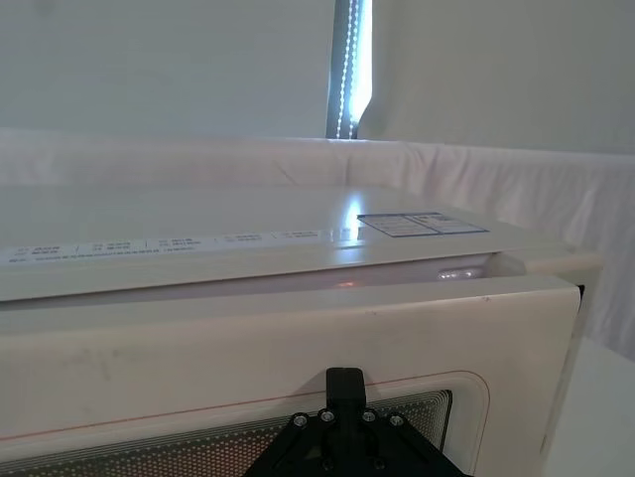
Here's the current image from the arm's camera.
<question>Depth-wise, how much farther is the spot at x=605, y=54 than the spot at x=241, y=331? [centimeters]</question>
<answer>Close to 68.6 cm.</answer>
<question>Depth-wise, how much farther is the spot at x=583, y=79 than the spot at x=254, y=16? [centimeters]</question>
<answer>Close to 21.3 cm.</answer>
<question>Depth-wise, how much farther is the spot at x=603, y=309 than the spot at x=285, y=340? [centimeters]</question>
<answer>Close to 65.1 cm.</answer>
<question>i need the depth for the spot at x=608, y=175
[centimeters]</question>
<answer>It's about 72.5 cm away.</answer>
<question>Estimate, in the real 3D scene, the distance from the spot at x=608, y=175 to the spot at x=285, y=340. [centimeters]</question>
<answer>Best guess: 79.9 cm.</answer>
